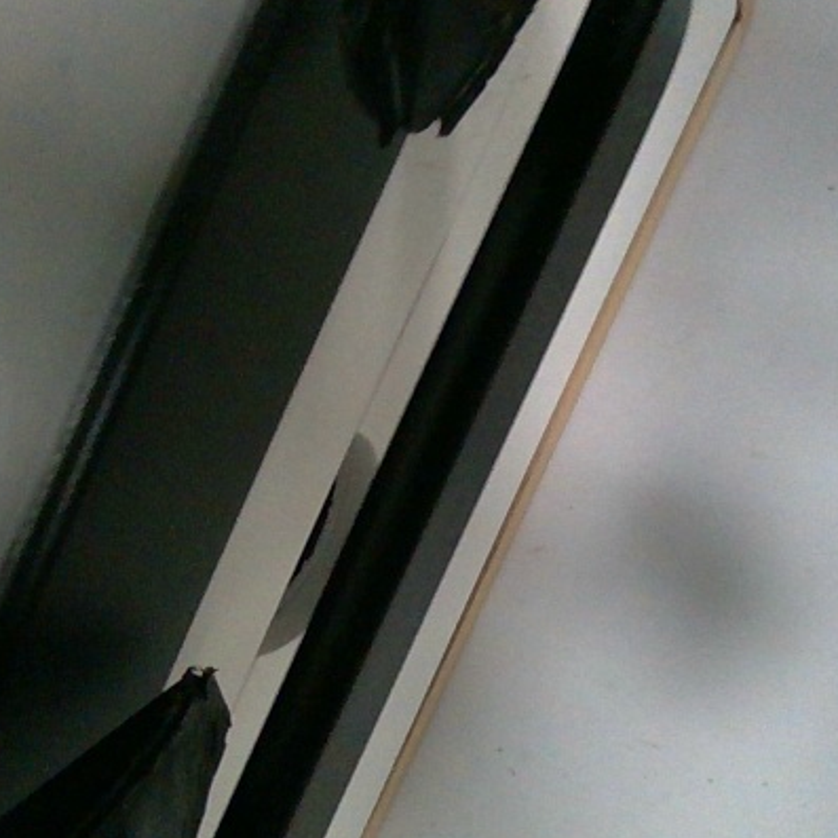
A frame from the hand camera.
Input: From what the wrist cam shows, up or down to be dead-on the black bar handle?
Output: Move the hand up.
